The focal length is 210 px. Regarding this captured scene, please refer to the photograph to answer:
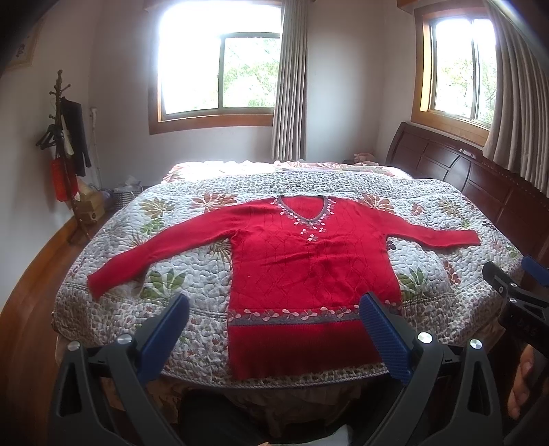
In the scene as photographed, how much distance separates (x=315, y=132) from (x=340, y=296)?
2088 millimetres

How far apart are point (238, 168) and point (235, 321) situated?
1418mm

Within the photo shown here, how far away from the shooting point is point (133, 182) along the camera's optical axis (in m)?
2.072

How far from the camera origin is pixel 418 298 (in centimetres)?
42.0

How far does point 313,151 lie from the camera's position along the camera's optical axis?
2.205 meters

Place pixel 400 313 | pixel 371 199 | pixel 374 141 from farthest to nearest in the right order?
pixel 374 141, pixel 371 199, pixel 400 313

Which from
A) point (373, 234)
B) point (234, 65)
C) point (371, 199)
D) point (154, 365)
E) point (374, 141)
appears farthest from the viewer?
point (374, 141)

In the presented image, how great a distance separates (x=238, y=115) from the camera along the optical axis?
199.4cm

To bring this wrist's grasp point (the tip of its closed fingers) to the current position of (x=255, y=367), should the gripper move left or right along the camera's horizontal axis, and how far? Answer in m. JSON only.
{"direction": "left", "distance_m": 0.036}

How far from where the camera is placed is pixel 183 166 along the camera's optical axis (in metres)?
1.621

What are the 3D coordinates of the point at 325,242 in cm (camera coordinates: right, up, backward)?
(13.6, -2.2, -55.1)

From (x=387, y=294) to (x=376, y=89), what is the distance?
249.7cm

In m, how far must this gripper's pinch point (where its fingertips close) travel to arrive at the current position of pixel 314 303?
0.322

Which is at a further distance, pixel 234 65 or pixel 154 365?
pixel 234 65

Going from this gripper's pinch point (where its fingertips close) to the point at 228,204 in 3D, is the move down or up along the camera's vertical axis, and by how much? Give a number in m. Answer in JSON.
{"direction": "up", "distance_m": 0.132}

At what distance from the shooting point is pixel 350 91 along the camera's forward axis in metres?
1.843

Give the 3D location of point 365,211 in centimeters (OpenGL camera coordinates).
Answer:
(31.4, 7.7, -67.6)

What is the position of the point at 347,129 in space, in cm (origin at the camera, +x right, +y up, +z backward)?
(84.2, 119.4, -210.6)

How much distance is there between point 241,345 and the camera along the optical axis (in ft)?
1.182

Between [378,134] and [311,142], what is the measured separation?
88.6 centimetres

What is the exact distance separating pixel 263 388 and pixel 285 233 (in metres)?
0.400

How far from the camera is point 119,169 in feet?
6.773

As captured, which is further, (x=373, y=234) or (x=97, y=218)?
(x=97, y=218)

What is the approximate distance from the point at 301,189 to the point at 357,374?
2.102 ft

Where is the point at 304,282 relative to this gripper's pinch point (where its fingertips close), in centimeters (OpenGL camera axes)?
(6.7, -7.4, -33.4)

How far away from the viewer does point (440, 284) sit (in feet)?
1.413

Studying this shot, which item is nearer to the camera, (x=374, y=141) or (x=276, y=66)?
(x=276, y=66)
